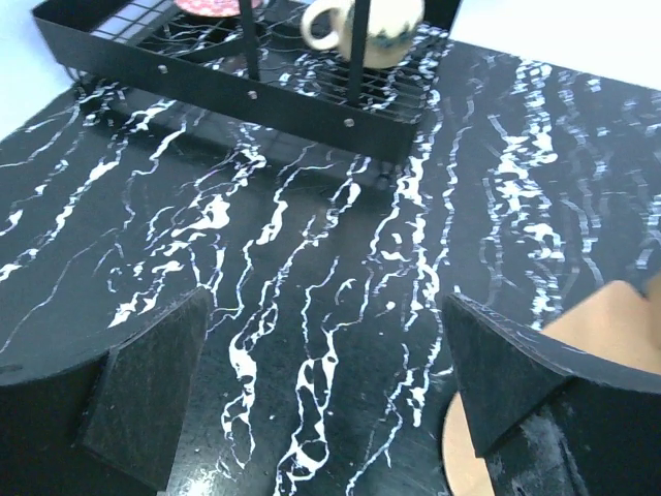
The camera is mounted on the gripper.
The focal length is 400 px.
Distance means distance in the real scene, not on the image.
Q1. distance between the point at <181, 228> and the point at <55, 466>?
A1. About 0.299 m, straight-line.

Q2. Determine the distance from the point at <283, 174> to the point at <88, 393>.
A2. ~0.336 m

Q3. Give me the depth of the point at <252, 362>.
A3. Roughly 0.289 m from the viewpoint.

Q4. Does the point at <219, 81> or the point at <88, 393> sit farther from the camera?
A4. I'd go with the point at <219, 81>.

Q5. I want to know how far the point at <181, 228> is from the camera.
A5. Depth: 0.350 m.

Q6. Estimate, in the real 3D scene, the distance from the point at <252, 362> to the point at <617, 193>.
A6. Somewhere around 0.402 m.

Q7. What's the z-distance of the point at <617, 193> from the camera?
A7. The point at <617, 193> sits about 0.416 m away.

Q8. In terms of distance to the camera, which is greater: the point at <283, 174> or the point at <55, 466>?
A8. I think the point at <283, 174>.

